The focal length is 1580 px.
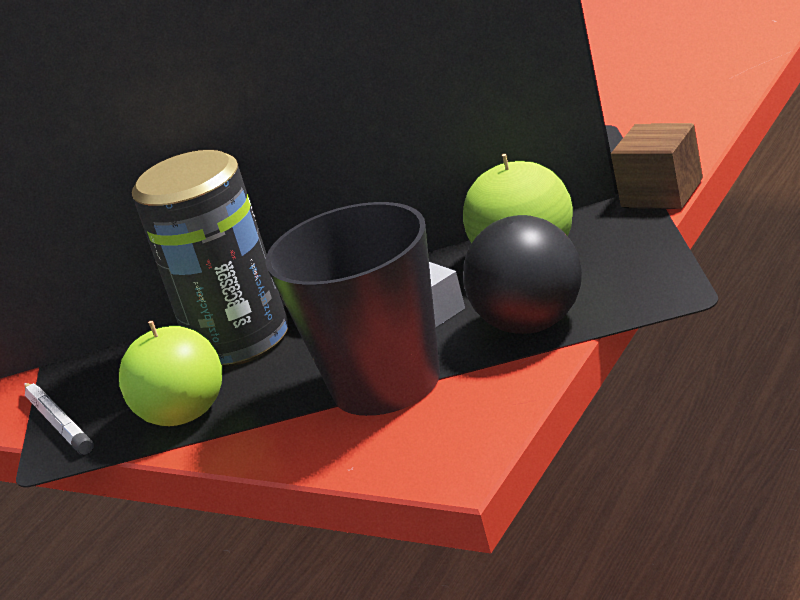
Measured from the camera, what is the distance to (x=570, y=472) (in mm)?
2220

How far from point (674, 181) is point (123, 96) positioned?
13.81 inches

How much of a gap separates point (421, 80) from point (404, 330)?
20.4 cm

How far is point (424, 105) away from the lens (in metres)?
1.003

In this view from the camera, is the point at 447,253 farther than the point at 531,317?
Yes

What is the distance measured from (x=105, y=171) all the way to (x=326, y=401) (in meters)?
0.212

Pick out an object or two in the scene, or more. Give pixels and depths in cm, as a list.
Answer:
- can (211,253): 93.9 cm
- ball (522,274): 88.5 cm

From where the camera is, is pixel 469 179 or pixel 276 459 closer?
pixel 276 459

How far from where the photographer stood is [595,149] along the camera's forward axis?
1.036m

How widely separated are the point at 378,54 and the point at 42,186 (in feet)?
0.741

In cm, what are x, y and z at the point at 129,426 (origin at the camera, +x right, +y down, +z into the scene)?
(-16.3, 7.6, 94.7)

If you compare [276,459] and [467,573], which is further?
[467,573]

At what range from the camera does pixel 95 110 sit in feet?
3.182

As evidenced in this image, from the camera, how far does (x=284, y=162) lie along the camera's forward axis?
3.297 feet

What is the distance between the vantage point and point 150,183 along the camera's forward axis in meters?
0.944

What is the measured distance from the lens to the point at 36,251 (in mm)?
1005

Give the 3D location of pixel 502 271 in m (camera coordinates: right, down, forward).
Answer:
(0.058, -0.016, 0.888)

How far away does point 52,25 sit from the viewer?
942mm
